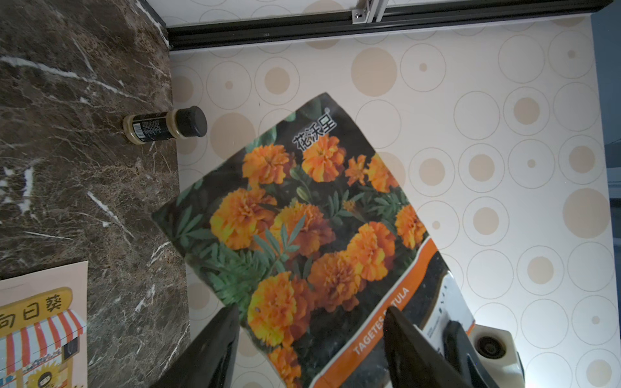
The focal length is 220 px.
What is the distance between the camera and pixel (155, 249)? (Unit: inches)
13.9 inches from the camera.

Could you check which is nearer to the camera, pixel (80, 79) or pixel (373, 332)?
Pixel (373, 332) is nearer the lens.

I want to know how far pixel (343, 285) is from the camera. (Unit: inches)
About 4.6 inches from the camera.

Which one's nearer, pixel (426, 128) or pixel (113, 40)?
It's pixel (113, 40).

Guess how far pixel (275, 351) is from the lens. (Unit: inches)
Its depth is about 4.2 inches.

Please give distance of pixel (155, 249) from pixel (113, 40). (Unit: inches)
approx 11.5 inches

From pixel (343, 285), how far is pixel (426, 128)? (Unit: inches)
It comes to 19.4 inches.

